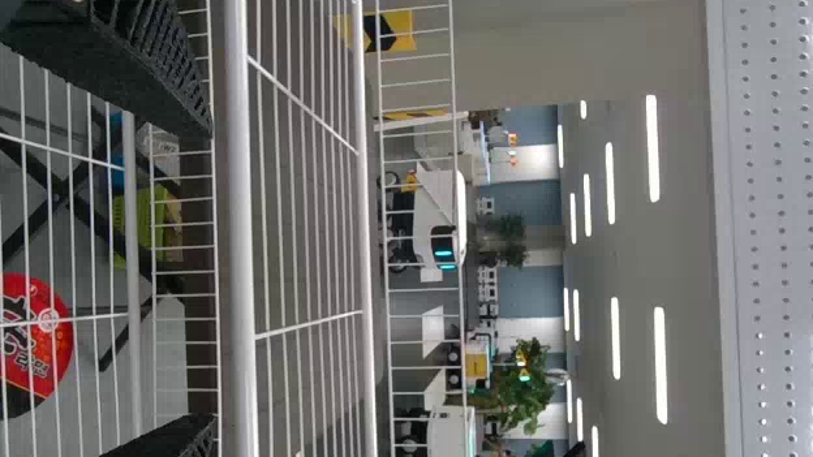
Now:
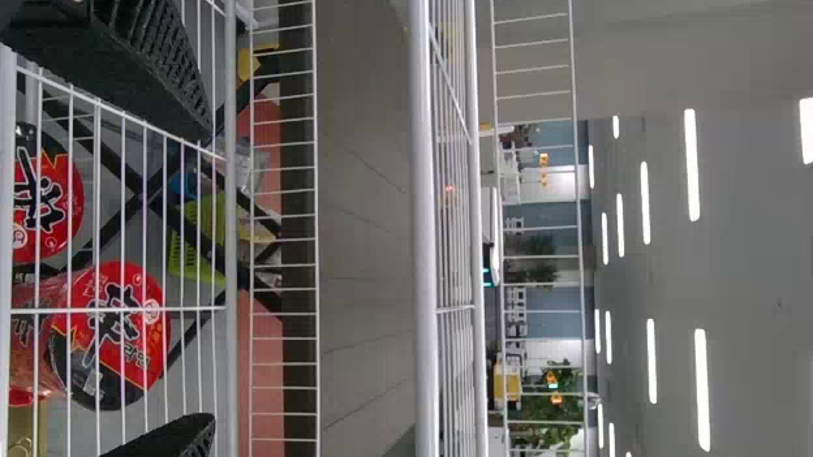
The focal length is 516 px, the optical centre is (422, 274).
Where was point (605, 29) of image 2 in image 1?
[572, 16]
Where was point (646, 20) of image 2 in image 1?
[613, 8]
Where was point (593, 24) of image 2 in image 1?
[561, 11]
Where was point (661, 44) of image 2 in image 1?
[627, 33]
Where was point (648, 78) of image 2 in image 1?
[614, 65]
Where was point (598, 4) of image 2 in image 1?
out of view
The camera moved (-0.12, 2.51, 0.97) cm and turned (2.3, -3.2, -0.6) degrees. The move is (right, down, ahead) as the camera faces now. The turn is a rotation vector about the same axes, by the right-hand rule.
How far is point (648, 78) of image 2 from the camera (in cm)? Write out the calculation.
Same point in image 1: (614, 65)
Lens distortion: small
Without the rotation = (614, 65) rotated by (-2.3, 3.2, 0.6) degrees = (646, 86)
Parallax in y = 86 - 78 = 8 px, too small to triangulate
Depth ~ 181.8 cm
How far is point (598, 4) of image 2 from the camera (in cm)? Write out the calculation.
Same point in image 1: out of view, so can't triangulate
Depth ~ 147.1 cm
